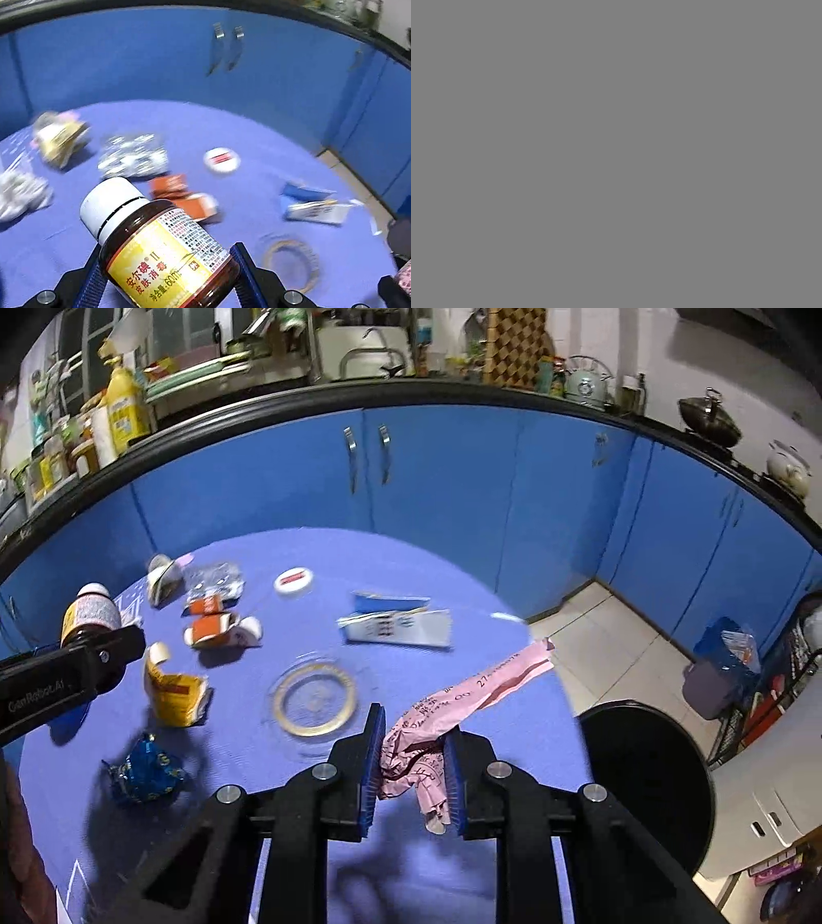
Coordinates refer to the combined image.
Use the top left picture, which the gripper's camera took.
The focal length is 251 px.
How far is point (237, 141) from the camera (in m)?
0.334
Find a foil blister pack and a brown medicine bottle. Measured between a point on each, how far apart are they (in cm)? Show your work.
Foil blister pack: at (131, 160), depth ≈ 28.3 cm
Brown medicine bottle: at (165, 266), depth ≈ 8.8 cm
Gap across the image ≈ 7.5 cm
Depth gap = 28.3 - 8.8 = 19.5 cm
Straight-line distance = sqrt(gap across the image^2 + depth gap^2) = sqrt(7.5^2 + 19.5^2) = 20.9 cm
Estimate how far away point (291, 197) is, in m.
0.265
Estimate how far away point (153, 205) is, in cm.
10.2
